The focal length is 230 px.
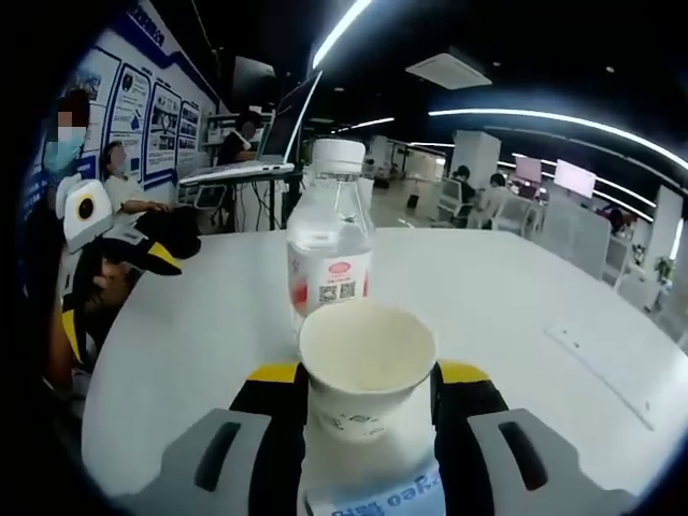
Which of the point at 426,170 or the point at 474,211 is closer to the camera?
the point at 474,211

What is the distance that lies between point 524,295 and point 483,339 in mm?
198

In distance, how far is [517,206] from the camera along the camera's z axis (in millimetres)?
2197

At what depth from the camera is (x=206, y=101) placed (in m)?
2.84

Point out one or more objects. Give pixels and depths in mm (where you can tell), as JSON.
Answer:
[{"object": "clear bottle", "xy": [330, 237]}, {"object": "paper cup", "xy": [367, 366], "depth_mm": 107}, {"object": "tabletop", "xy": [505, 290], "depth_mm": 365}]

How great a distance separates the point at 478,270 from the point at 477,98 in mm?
4194

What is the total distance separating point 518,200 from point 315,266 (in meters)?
2.89

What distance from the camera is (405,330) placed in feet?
0.40

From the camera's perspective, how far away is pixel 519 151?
3651mm

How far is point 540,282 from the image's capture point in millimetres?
421

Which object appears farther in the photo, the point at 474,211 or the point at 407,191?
the point at 407,191

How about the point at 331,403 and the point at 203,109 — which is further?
the point at 203,109

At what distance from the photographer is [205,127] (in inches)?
121.48

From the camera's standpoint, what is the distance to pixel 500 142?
3.94m

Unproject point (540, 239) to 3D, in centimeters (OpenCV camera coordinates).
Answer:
(101.9, -13.5, 101.9)

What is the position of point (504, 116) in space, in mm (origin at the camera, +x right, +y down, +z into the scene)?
(2794, -2887, 3163)

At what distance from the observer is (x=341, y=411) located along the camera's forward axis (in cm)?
9.6

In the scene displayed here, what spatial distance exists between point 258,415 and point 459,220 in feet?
11.74
